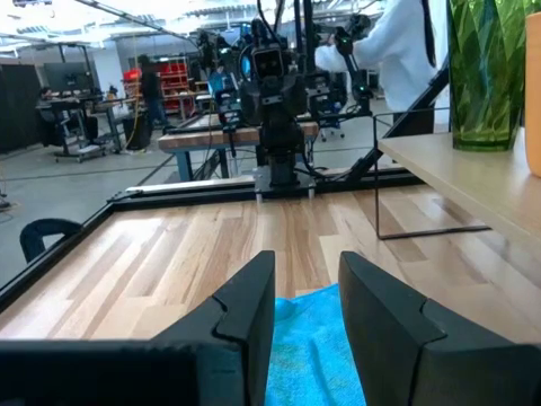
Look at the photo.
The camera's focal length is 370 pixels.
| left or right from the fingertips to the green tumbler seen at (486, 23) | right |
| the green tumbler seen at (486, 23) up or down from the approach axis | up |
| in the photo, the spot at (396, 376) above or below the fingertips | below |
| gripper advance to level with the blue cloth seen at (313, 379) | 13.0 centimetres |
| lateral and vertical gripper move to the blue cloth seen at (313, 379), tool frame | 1.7 centimetres to the right / 17.5 centimetres down |
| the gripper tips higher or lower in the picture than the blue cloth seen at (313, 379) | higher |
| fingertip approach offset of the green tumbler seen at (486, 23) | 29.5 centimetres |
